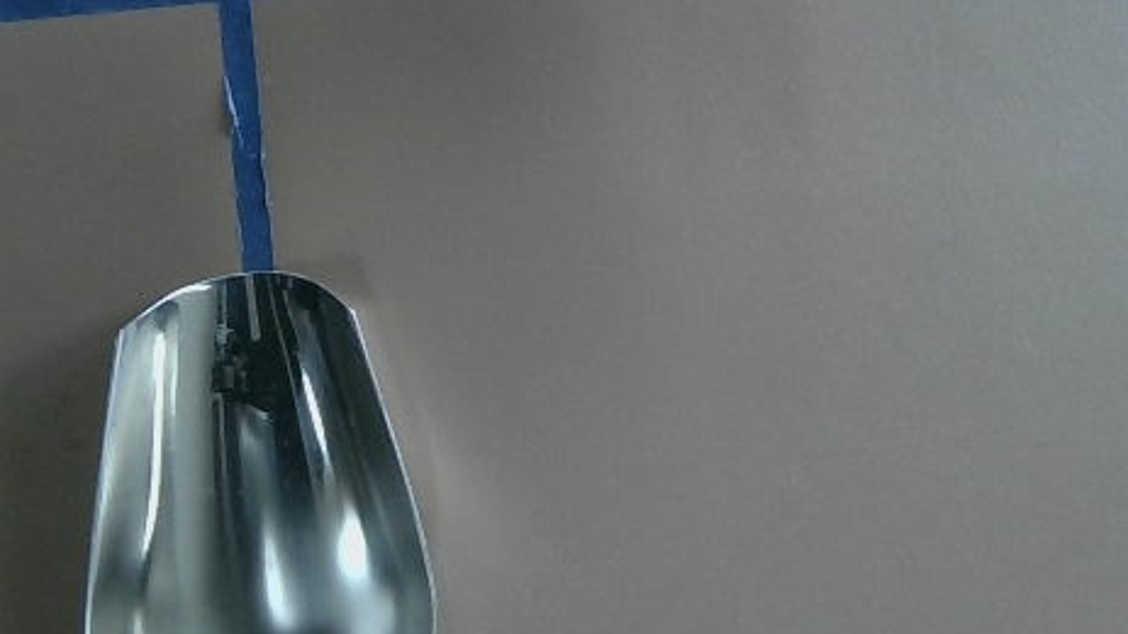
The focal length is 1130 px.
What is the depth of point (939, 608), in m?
0.355
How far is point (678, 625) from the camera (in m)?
0.355
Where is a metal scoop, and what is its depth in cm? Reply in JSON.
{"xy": [257, 584], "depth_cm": 32.7}
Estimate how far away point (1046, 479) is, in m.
0.354
